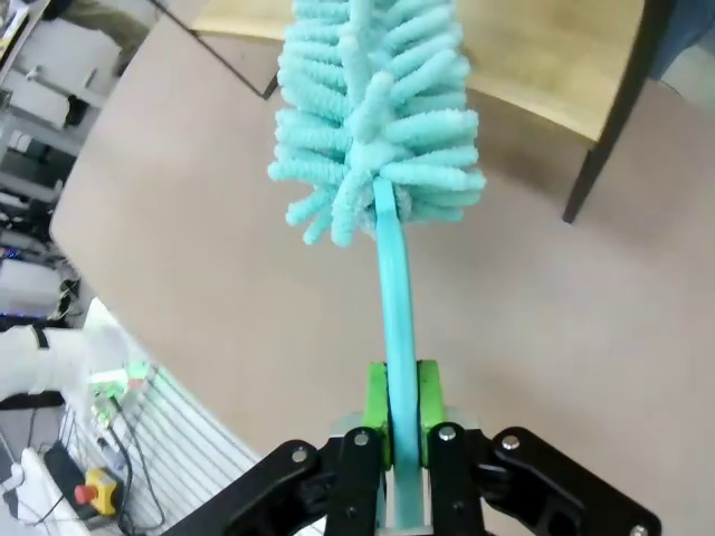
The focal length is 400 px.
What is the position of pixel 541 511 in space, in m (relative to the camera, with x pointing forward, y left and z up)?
(0.084, -0.047, -0.061)

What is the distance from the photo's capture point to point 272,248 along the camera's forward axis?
0.451 metres

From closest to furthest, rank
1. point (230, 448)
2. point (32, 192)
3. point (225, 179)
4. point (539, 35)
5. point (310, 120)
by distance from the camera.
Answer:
point (310, 120) → point (539, 35) → point (225, 179) → point (230, 448) → point (32, 192)

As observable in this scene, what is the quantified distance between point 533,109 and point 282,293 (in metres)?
0.317

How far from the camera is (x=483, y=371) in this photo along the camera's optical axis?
358 mm

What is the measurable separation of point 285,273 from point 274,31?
0.827ft

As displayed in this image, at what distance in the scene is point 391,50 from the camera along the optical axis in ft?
0.431

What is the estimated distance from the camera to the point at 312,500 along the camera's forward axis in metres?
0.096

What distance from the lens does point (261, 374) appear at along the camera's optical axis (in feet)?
1.425

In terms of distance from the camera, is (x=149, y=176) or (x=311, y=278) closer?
(x=311, y=278)

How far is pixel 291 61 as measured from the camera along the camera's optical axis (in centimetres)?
14.0

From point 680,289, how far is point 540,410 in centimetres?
18.4

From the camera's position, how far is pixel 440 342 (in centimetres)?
37.5

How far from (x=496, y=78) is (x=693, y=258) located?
27.2 centimetres

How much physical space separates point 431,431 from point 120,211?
0.621 m

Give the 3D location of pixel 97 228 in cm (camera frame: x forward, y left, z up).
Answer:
(57.4, 43.8, 8.1)

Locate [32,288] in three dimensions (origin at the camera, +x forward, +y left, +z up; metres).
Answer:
(1.643, 1.732, -0.066)

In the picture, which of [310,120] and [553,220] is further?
[553,220]

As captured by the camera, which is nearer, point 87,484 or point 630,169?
point 630,169

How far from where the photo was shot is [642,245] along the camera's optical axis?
1.046 ft

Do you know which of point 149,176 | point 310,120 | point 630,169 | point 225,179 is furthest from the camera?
point 149,176

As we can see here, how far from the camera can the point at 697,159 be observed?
30.3 centimetres

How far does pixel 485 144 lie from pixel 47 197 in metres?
2.088
